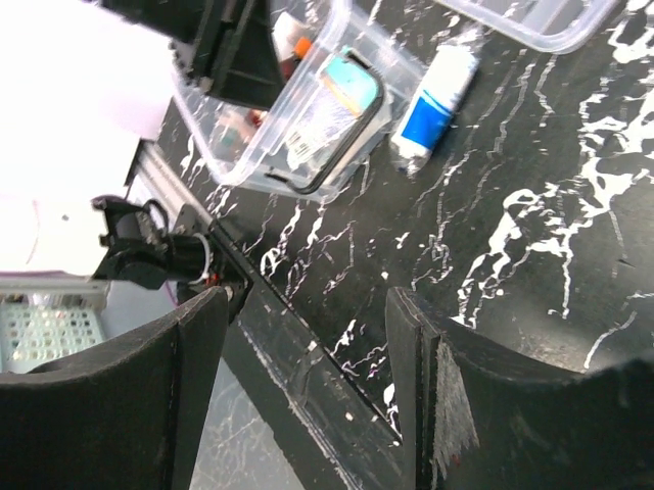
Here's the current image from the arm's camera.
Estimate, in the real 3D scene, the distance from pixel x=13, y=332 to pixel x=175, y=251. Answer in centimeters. 39.7 centimeters.
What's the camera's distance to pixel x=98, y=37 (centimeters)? 57.7 centimeters.
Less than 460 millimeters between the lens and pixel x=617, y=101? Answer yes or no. Yes.
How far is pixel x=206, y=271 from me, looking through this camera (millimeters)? 509 millimeters.
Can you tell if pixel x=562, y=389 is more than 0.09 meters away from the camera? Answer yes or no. No.
